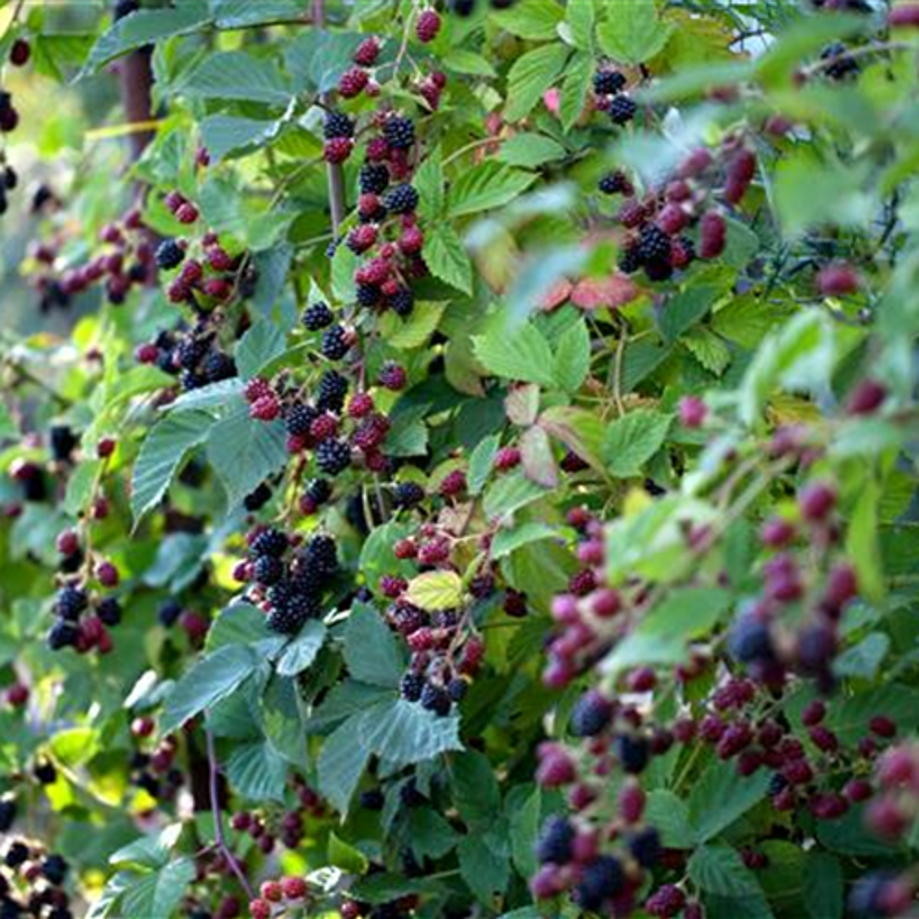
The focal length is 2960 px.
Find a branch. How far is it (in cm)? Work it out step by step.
Location: (221, 820)
Endpoints: (204, 728), (250, 899)
Size in pixels = √((250 − 204)² + (899 − 728)²) = 177 px
True size ≈ 11.0 cm
Depth = focal length × true size / size in pixels = 2960 × 11.0 / 177 = 184.0 cm
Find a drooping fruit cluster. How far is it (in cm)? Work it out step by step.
Location: (100, 269)
Endpoints: (32, 283), (153, 249)
Size in pixels = √((153 − 32)² + (283 − 249)²) = 126 px
True size ≈ 9.6 cm
Depth = focal length × true size / size in pixels = 2960 × 9.6 / 126 = 225.5 cm
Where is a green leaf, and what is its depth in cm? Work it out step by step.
Location: (669, 629)
Endpoints: (605, 671), (726, 592)
Size in pixels = √((726 − 605)² + (671 − 592)²) = 145 px
True size ≈ 5.6 cm
Depth = focal length × true size / size in pixels = 2960 × 5.6 / 145 = 114.3 cm
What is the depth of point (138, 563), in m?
2.24
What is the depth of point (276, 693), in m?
1.70
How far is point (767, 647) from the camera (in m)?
1.17
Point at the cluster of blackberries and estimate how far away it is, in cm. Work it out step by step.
Location: (798, 594)
Endpoints: (782, 684), (800, 445)
Size in pixels = √((800 − 782)² + (684 − 445)²) = 240 px
True size ≈ 9.2 cm
Depth = focal length × true size / size in pixels = 2960 × 9.2 / 240 = 113.5 cm
